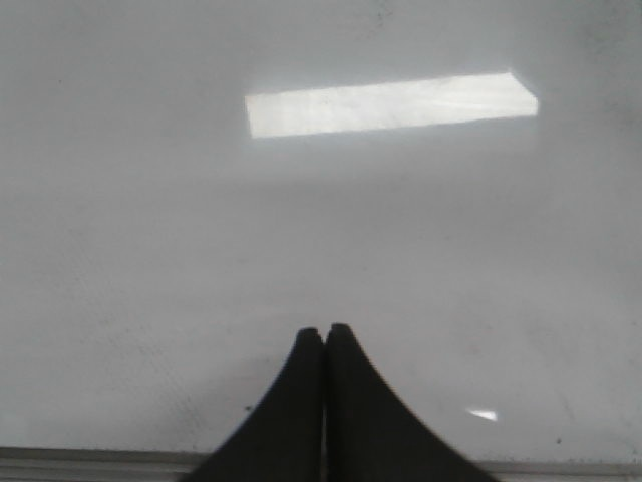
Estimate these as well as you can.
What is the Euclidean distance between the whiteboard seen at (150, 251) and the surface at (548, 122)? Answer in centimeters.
12.9 centimeters
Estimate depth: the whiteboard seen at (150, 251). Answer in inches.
6.1 inches
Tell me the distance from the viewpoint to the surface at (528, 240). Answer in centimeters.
14.6 centimeters
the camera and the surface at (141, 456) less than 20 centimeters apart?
yep
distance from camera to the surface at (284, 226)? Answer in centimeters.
15.4 centimeters
